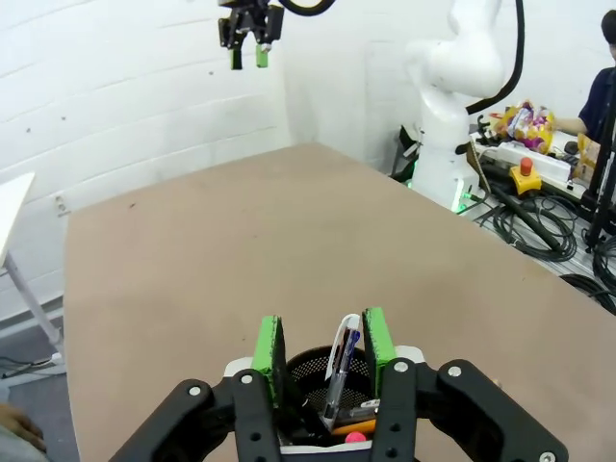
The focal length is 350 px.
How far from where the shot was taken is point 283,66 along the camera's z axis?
1.602 metres

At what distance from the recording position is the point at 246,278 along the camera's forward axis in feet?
1.408

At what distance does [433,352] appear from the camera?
12.71 inches

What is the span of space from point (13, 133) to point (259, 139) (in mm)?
1233

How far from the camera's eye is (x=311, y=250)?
0.472m

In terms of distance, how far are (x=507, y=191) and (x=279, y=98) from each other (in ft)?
4.025

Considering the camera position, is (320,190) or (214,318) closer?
(214,318)

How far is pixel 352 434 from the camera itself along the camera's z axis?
0.505 ft

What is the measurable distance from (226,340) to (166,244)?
0.213 metres

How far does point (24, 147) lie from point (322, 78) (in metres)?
1.533

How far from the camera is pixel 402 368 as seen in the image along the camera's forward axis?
103mm

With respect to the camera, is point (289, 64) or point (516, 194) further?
point (289, 64)

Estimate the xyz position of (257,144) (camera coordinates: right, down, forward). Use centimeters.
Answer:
(-25.8, -46.7, 175.5)

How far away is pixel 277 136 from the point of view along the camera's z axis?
178.5 cm

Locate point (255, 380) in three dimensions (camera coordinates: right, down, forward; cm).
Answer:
(-1.6, 4.6, 10.3)

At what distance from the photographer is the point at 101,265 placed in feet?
1.492

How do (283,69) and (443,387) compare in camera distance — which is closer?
(443,387)
